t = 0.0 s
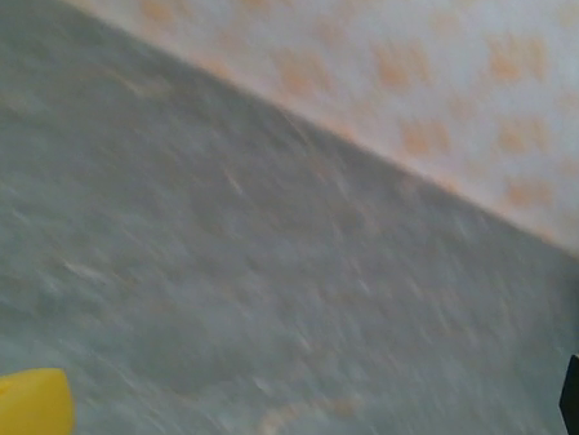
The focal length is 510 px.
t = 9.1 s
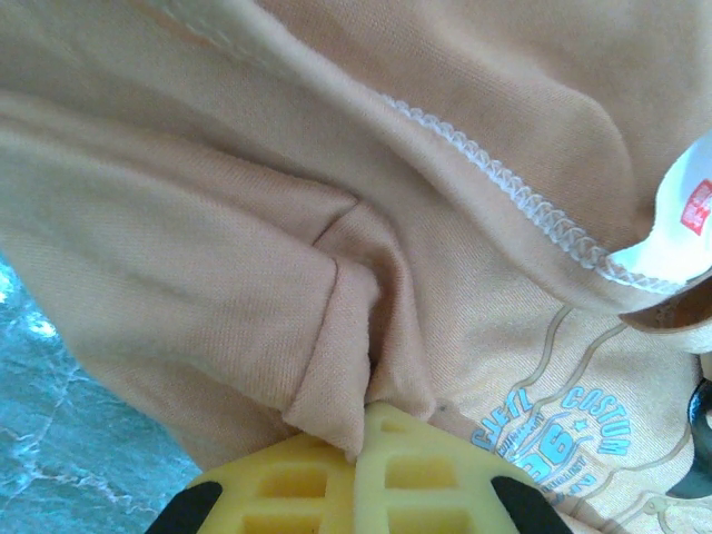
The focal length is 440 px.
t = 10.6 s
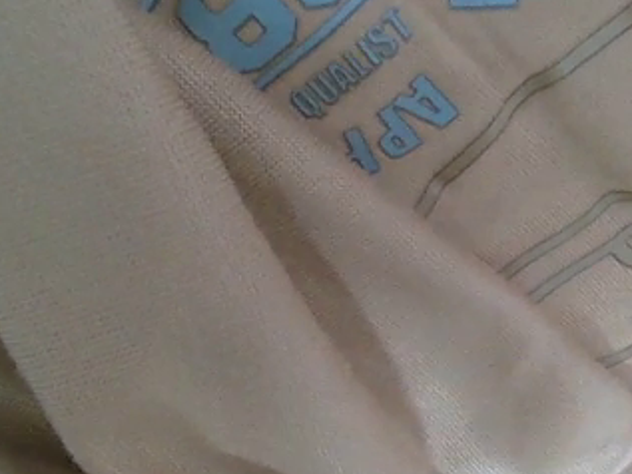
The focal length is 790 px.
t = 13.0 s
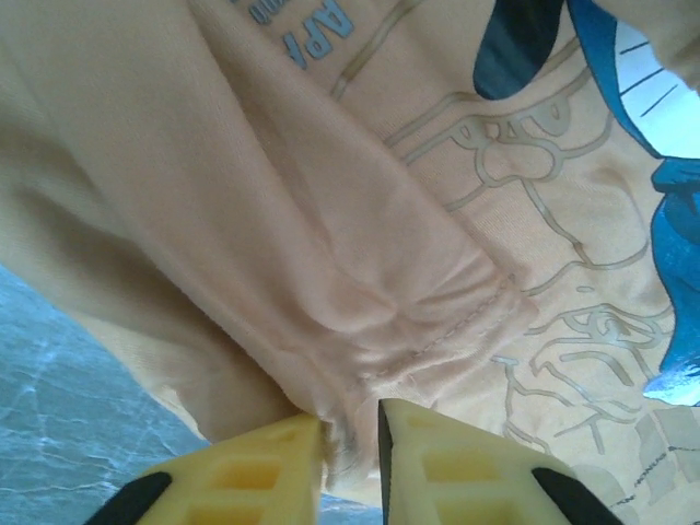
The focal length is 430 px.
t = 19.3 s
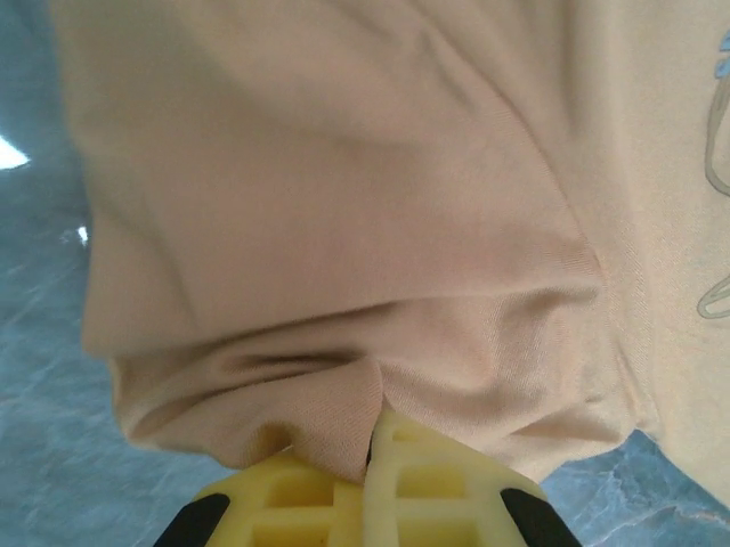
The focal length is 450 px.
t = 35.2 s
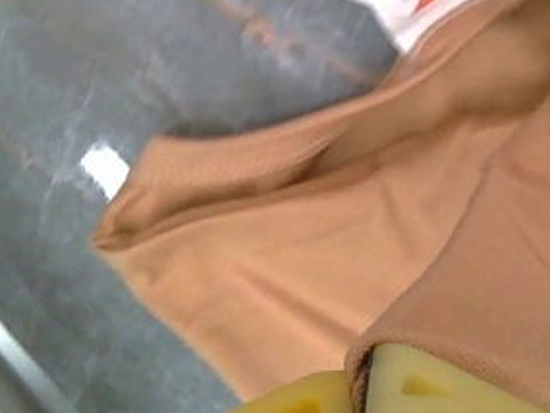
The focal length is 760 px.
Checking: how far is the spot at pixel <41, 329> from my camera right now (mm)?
250

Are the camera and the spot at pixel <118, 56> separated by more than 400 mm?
No

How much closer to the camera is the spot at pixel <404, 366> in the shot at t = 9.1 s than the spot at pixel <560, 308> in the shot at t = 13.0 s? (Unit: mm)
50

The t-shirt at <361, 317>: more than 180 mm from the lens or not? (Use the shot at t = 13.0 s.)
No

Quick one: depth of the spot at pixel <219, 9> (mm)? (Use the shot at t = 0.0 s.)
429

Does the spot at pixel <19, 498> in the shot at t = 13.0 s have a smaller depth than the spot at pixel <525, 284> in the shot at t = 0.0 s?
Yes

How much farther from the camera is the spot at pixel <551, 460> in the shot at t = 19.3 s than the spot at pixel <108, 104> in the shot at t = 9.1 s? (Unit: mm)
70

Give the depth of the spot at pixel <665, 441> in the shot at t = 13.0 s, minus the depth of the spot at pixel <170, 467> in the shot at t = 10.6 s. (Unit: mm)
111

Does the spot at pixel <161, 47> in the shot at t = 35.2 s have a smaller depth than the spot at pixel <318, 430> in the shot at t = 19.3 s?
No

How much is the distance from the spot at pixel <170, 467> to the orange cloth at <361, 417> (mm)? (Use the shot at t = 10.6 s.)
24

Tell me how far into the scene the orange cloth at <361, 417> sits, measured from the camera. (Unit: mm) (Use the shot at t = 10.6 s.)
98

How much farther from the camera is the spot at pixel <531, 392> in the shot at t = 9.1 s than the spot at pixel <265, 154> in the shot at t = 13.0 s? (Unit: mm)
24

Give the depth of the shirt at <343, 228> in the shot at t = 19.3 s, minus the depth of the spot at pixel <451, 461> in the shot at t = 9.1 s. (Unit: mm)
26

